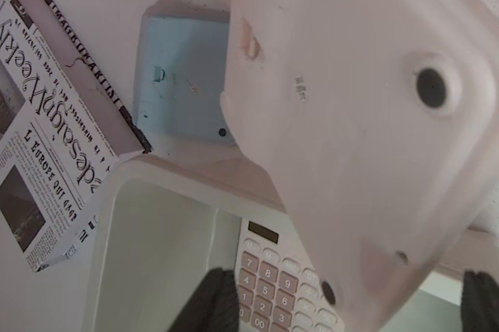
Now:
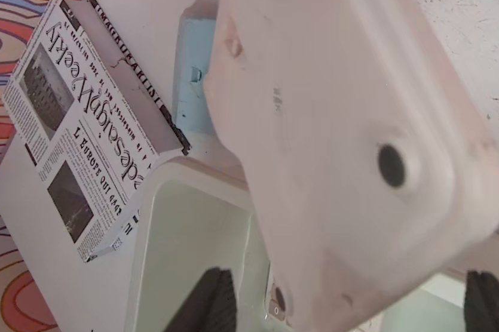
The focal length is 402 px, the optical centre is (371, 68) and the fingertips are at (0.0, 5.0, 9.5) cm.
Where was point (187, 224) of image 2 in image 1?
[151, 226]
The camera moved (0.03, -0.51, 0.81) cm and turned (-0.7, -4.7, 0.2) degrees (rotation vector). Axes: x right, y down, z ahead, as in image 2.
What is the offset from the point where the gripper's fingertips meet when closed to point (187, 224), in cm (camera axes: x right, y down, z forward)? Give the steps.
Same point in image 1: (151, 226)
Lens distortion: small
Without the rotation = (151, 226) rotated by (0.7, 4.7, -0.2) degrees = (193, 215)
Disparity in y = 215 - 224 = -9 px, too small to triangulate
Depth ≈ 29.2 cm
Right of the camera ≈ -13.4 cm
Down from the camera ≈ 10.6 cm
From the fingertips = (right, down, depth) - fingertips = (-13.4, 10.6, 29.2) - (0.0, 5.0, 9.5) = (-13.4, 5.6, 19.7) cm
If I closed now, would that point be between the fingertips? no
